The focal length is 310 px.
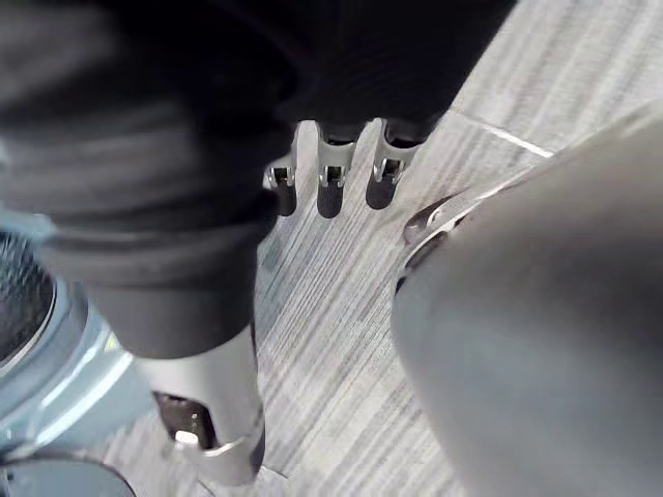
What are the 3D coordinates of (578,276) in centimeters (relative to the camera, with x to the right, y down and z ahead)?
(7.6, 0.5, 9.3)

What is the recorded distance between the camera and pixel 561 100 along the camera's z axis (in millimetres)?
508

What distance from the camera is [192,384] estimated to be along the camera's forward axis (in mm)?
60

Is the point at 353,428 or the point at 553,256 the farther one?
the point at 353,428

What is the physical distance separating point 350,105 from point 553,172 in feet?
0.426

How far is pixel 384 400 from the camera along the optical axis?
1.984ft

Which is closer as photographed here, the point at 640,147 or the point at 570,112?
the point at 640,147

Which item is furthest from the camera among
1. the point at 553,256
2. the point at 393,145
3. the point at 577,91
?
the point at 577,91

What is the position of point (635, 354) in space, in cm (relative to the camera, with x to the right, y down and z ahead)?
(10.1, 3.0, 9.9)

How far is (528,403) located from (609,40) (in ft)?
2.257

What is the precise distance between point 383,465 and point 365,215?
488 millimetres

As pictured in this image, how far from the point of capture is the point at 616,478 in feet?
0.308

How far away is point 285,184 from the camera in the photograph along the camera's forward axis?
0.159 m

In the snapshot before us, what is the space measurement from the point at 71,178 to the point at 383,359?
61.4 centimetres

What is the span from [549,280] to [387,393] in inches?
22.20

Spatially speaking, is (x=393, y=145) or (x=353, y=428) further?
(x=353, y=428)

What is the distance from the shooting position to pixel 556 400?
0.085 meters

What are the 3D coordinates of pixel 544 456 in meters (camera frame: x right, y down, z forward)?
(0.062, 0.054, 0.086)

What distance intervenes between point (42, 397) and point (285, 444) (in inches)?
17.52

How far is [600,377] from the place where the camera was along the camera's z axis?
10.5 centimetres

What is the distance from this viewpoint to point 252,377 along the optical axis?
0.228 feet

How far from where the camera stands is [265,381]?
26.40 inches

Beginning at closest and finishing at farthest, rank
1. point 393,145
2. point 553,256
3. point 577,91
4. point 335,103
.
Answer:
point 335,103 → point 553,256 → point 393,145 → point 577,91
